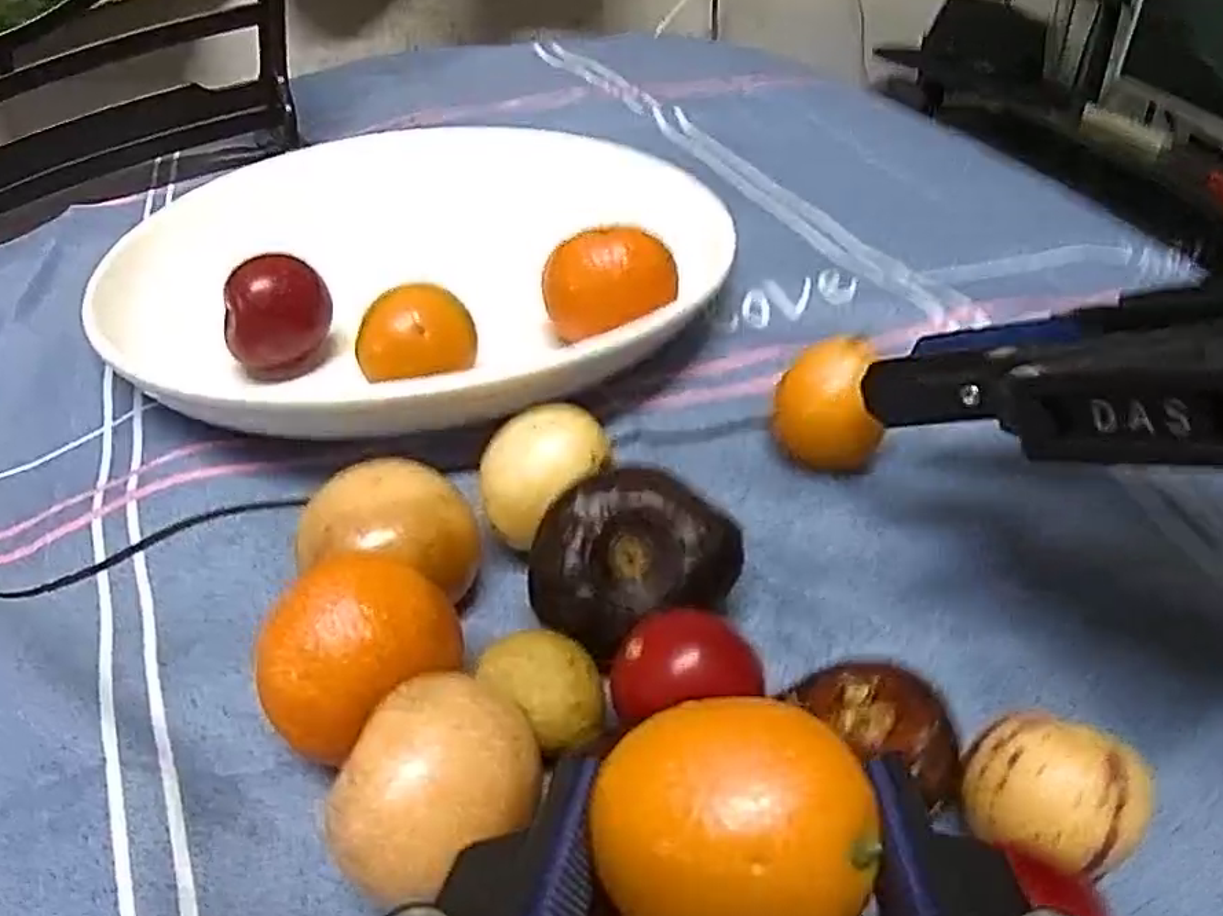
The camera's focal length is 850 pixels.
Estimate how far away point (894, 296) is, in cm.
33.7
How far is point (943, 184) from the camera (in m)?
0.447
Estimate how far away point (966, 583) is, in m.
0.223
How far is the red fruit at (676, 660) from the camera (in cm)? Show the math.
Actual size: about 2.9 cm
Edge pixels: (610, 675), (747, 644)
Apparent size = sqrt((747 - 610)^2 + (675 - 644)^2) = 140 px
Depth = focal length * actual size / apparent size = 850 * 2.9 / 140 = 17.6 cm
